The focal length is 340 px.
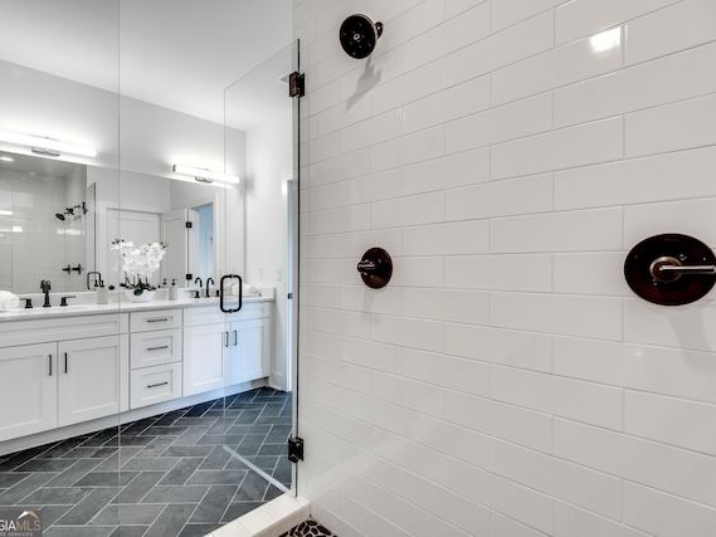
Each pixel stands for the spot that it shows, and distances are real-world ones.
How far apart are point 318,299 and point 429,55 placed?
3.45 feet

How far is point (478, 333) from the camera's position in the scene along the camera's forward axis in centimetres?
102

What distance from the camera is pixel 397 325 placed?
1249 millimetres

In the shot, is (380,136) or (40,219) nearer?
(380,136)

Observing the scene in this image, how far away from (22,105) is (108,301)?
1588 mm

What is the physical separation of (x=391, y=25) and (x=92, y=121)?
288cm

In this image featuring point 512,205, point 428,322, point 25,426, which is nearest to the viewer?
point 512,205

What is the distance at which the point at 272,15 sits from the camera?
7.02 ft

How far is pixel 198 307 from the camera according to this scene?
3071 millimetres

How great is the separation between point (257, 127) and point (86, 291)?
193 cm

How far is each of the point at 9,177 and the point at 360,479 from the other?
10.4ft

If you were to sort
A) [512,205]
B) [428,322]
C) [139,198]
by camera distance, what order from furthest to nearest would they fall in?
1. [139,198]
2. [428,322]
3. [512,205]

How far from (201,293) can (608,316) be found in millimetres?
3246

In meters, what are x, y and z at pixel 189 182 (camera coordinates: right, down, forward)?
(-1.63, -0.83, 3.32)

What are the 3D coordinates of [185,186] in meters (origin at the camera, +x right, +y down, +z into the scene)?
(-1.65, -0.79, 3.30)

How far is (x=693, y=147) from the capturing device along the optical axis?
68 centimetres

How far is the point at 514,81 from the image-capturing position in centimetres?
93

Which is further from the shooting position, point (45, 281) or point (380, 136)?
point (45, 281)

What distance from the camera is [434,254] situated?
1.13 metres

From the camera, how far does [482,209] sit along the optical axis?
3.30 feet

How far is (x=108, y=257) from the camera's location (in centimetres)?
289

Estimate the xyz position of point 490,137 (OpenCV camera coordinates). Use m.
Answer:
(0.39, -0.38, 0.99)

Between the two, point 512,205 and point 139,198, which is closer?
point 512,205
